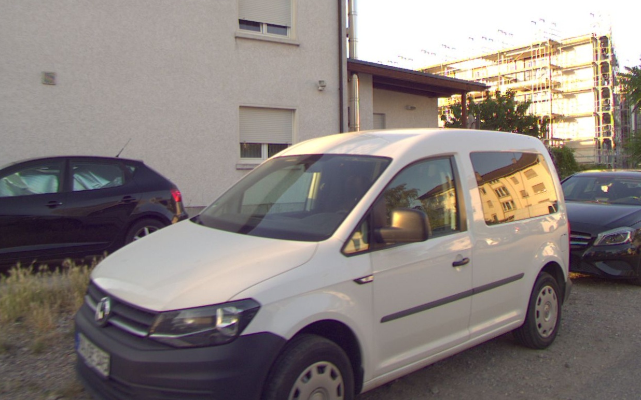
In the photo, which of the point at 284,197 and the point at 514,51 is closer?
the point at 284,197

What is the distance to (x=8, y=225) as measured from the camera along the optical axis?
5531 mm

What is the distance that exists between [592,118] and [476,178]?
4716 centimetres

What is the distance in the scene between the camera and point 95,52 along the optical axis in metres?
8.73

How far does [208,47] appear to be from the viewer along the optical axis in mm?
9951

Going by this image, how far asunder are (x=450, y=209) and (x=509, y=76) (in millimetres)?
51099

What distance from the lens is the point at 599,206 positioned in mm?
7260

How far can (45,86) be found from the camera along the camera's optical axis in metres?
8.29

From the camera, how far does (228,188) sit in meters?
4.15

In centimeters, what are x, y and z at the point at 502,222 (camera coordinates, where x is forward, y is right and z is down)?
(402, 135, 15)

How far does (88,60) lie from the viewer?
8663 millimetres

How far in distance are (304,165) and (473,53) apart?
50116 millimetres

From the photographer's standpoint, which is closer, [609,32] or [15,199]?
[15,199]

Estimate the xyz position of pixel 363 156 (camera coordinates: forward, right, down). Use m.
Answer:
(3.63, 0.29, -0.29)

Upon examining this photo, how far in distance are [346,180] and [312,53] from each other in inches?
338

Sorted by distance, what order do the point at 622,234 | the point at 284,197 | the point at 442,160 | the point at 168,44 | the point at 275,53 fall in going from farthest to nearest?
the point at 275,53 > the point at 168,44 > the point at 622,234 > the point at 442,160 > the point at 284,197

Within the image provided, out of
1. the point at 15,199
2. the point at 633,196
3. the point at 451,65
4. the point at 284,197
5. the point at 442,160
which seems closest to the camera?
the point at 284,197

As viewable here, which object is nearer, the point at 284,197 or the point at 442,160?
the point at 284,197

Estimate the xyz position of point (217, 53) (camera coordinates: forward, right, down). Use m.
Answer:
(10.04, -2.07, -2.85)

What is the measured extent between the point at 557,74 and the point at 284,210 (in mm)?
49790

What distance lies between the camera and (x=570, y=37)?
150 feet

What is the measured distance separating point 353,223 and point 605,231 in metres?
4.04

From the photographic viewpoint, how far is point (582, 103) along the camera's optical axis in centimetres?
4578
